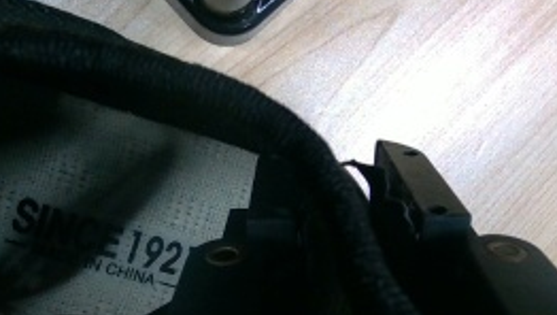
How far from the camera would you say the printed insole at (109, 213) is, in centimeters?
Its depth is about 12.2 cm.

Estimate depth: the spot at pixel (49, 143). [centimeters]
Roughly 11.7 cm.

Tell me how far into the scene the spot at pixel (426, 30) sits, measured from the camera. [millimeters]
The spot at pixel (426, 30) sits about 155 mm away.

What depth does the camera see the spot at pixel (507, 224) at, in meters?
About 0.163 m.

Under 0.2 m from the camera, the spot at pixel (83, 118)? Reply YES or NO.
YES

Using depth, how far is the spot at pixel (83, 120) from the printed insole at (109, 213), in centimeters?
That's roughly 2.5 cm.

